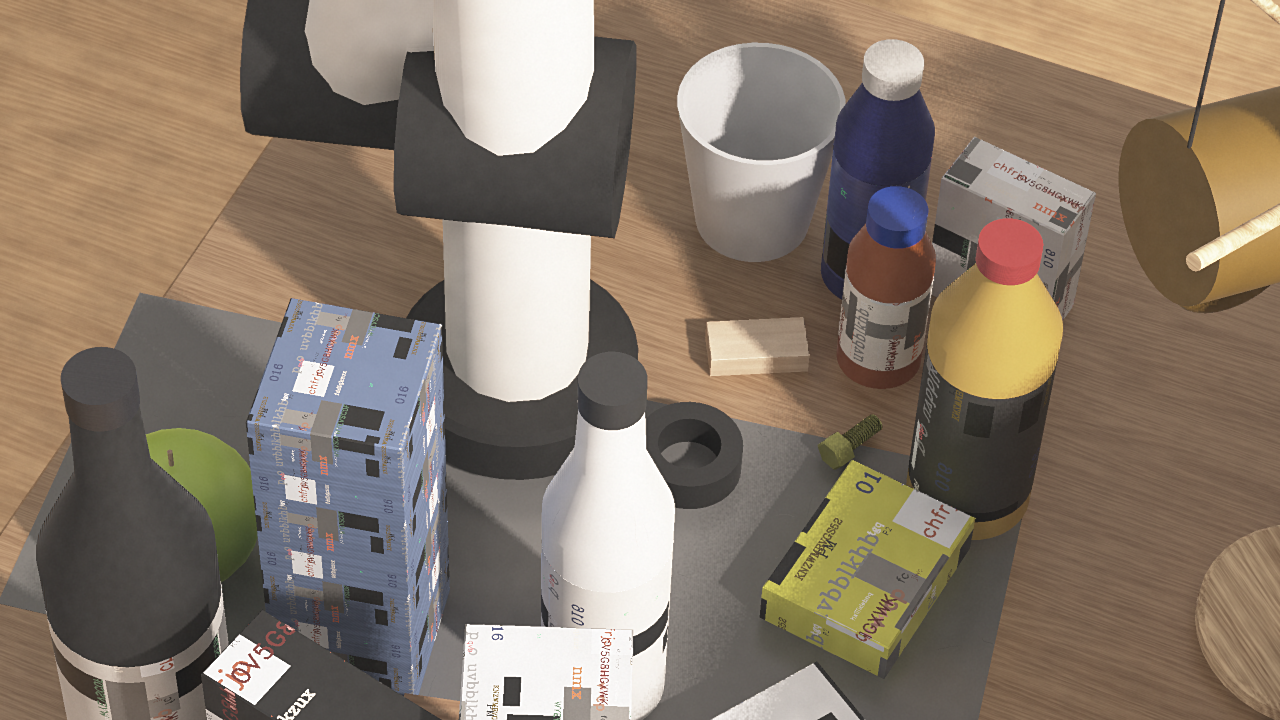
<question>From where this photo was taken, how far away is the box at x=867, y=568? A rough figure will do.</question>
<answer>Approximately 159 cm</answer>
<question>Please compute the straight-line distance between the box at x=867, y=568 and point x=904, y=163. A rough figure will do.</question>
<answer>Approximately 21 cm</answer>
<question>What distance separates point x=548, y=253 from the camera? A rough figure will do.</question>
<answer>Approximately 156 cm</answer>
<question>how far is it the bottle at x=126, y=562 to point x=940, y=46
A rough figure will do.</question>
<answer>Approximately 68 cm</answer>
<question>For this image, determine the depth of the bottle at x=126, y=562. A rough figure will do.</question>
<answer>Approximately 136 cm</answer>
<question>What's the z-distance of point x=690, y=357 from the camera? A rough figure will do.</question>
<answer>Approximately 171 cm</answer>
